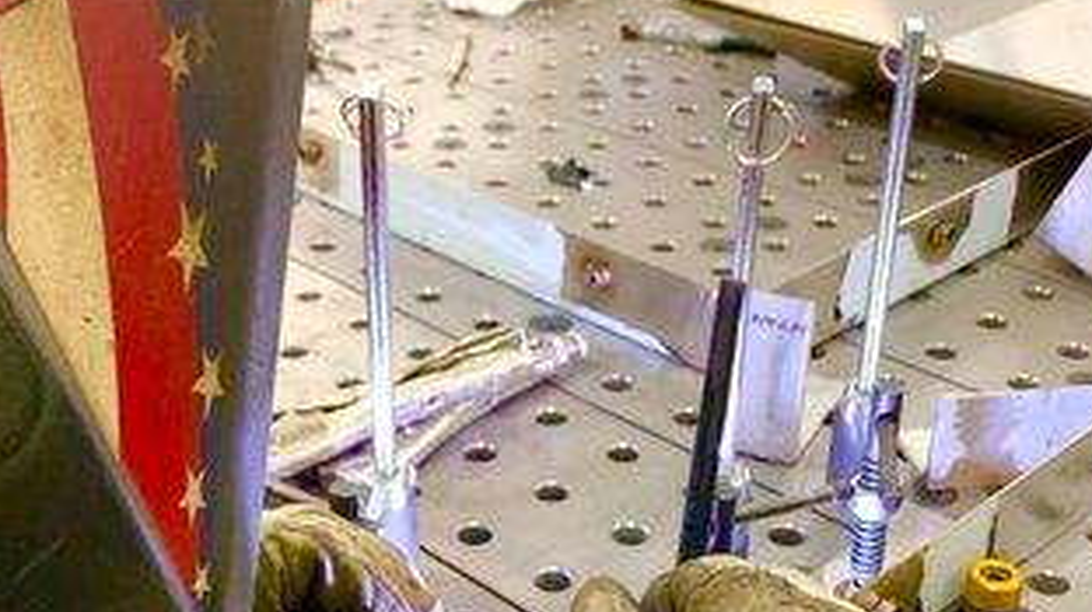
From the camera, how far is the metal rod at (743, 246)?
Roughly 995 millimeters
